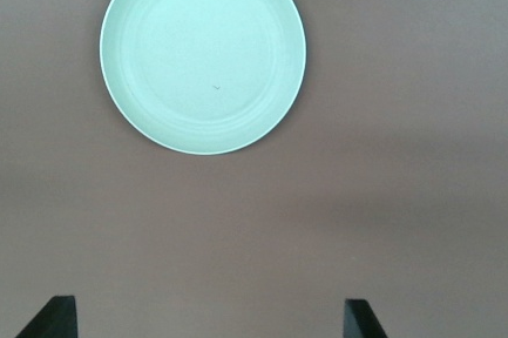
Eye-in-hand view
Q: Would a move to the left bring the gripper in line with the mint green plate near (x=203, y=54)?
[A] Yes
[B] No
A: A
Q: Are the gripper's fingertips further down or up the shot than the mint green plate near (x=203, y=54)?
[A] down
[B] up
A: A
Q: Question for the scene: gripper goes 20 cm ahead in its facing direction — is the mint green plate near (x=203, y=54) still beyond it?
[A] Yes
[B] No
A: A
